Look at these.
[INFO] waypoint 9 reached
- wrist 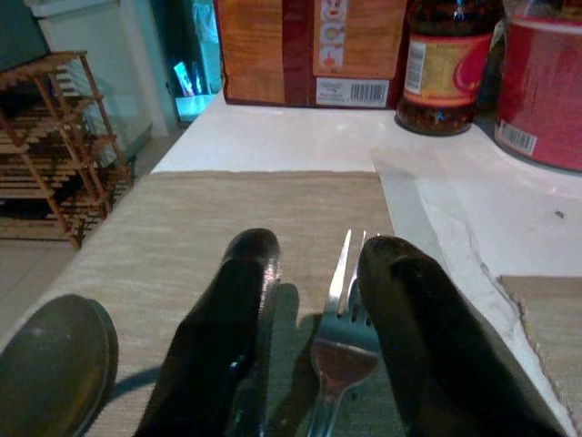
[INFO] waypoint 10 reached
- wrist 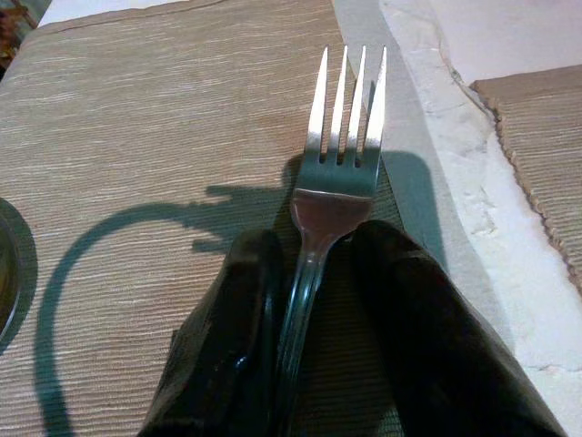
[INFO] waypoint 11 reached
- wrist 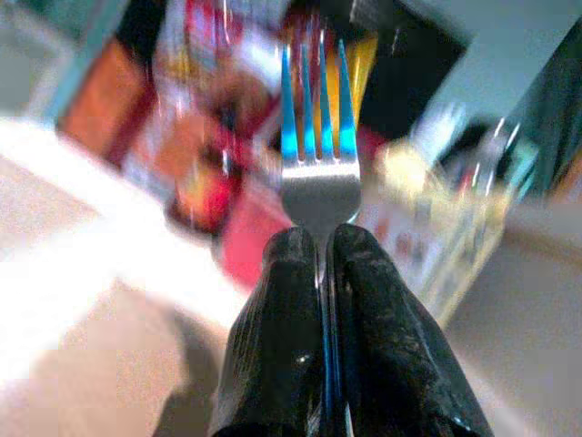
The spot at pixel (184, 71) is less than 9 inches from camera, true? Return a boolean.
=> false
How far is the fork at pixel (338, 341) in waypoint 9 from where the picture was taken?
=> around 5.5 inches
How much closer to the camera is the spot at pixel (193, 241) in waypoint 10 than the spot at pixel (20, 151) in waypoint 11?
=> 8.1 inches
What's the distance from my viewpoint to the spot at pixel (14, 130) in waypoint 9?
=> around 45.2 inches
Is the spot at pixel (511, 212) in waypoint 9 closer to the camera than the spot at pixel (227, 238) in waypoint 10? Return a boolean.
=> false
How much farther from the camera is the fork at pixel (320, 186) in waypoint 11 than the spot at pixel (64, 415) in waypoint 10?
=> 1.1 inches
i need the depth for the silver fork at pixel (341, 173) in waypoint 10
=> around 4.7 inches
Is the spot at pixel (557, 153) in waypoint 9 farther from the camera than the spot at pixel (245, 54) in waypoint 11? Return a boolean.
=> false
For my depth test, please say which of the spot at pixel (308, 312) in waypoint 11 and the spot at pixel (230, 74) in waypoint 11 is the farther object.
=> the spot at pixel (230, 74) in waypoint 11
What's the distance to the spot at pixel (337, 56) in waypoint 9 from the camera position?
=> around 12.3 inches
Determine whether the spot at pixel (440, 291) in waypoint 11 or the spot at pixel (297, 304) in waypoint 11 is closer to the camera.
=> the spot at pixel (297, 304) in waypoint 11
